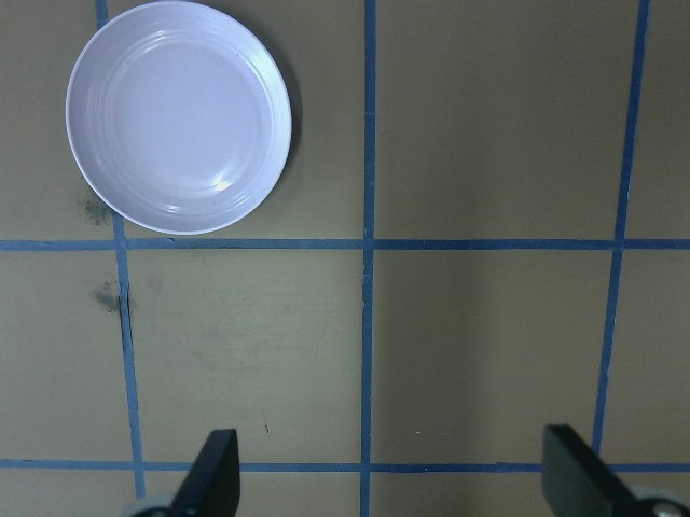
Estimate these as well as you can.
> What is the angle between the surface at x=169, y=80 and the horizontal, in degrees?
3 degrees
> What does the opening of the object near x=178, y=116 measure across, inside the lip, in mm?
184 mm
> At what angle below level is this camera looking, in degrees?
79 degrees
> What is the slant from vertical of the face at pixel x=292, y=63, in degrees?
90 degrees
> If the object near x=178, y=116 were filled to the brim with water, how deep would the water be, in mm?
22 mm
